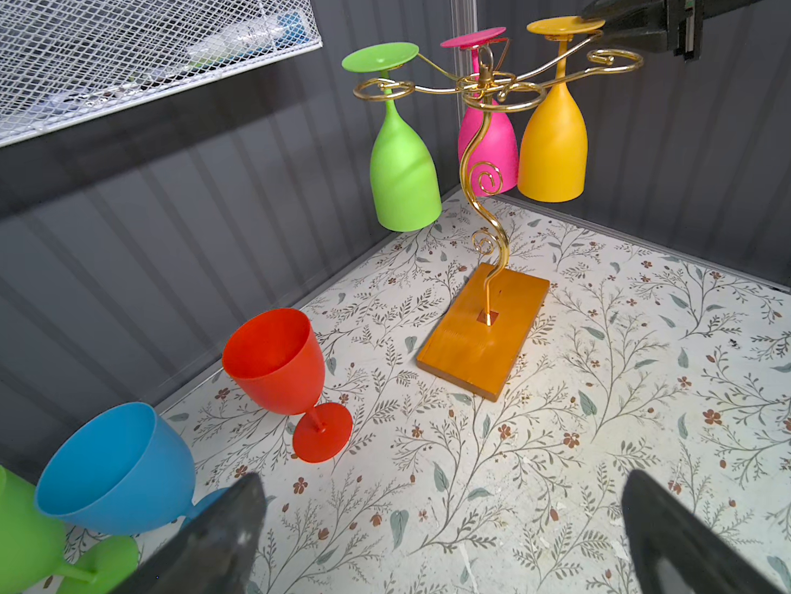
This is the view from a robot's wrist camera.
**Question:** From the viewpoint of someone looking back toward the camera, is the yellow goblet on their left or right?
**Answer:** left

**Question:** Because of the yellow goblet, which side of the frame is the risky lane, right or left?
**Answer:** right

